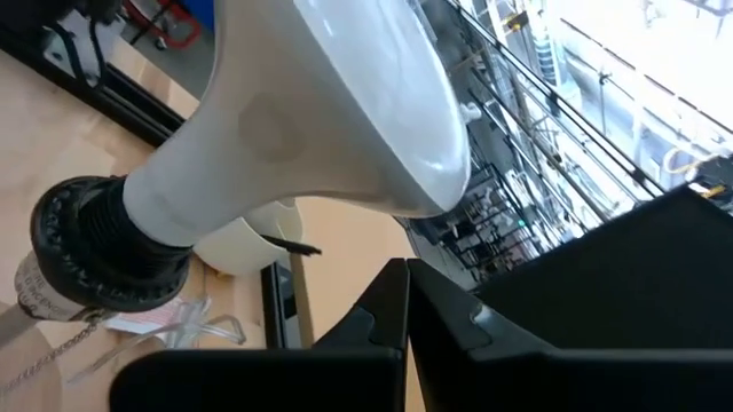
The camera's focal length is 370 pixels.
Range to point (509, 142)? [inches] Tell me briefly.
The range from the camera to point (509, 142) is 189.0 in.
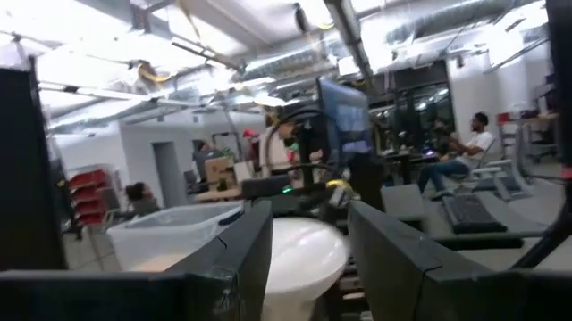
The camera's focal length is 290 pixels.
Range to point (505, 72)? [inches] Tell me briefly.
The range from the camera to point (505, 72) is 188.5 in.
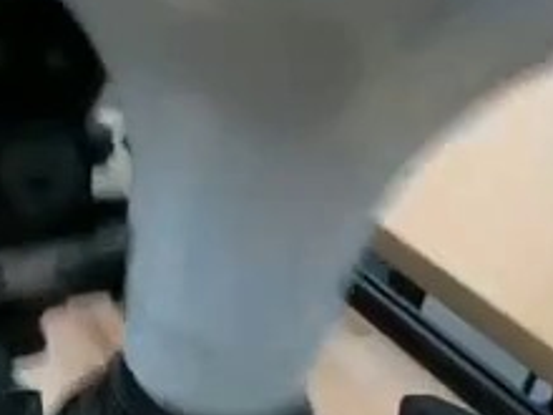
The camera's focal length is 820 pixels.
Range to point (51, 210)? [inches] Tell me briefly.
The range from the camera to point (51, 210) is 7.5 in.
